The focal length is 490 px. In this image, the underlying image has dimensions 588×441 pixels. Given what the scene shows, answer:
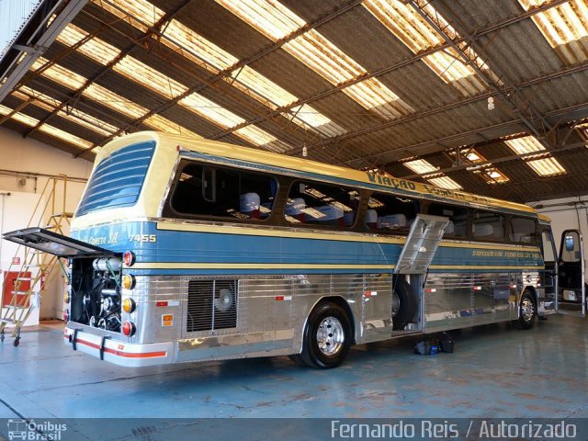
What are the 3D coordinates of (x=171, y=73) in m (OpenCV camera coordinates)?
(-3.57, -4.30, 14.25)

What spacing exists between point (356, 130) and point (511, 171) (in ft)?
23.8

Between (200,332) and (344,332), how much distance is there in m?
2.58

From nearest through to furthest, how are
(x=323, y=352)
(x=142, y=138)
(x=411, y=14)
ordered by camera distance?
1. (x=142, y=138)
2. (x=323, y=352)
3. (x=411, y=14)

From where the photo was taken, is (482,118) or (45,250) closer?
(45,250)

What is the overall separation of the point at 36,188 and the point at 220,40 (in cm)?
1247

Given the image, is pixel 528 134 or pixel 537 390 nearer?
pixel 537 390

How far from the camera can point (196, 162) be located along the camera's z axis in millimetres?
5965

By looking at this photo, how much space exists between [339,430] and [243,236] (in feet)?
8.67

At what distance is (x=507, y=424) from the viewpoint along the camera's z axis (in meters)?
4.89

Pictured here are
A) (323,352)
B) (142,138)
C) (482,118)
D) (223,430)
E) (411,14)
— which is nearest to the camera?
(223,430)

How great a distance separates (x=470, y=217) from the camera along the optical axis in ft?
33.7

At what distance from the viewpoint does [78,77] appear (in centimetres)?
1584

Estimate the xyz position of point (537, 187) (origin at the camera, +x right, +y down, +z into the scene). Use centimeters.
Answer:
(1012, -135, 2028)

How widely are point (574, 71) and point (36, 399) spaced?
39.6 feet

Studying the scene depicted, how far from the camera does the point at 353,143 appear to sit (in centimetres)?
1689

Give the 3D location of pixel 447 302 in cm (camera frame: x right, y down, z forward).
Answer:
(297, 159, 945)

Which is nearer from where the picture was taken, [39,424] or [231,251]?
[39,424]

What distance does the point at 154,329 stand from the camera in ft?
17.8

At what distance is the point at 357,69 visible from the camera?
1262 centimetres

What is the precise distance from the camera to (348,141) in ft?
54.8

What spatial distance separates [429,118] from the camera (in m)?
14.2

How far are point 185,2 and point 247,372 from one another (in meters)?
8.60
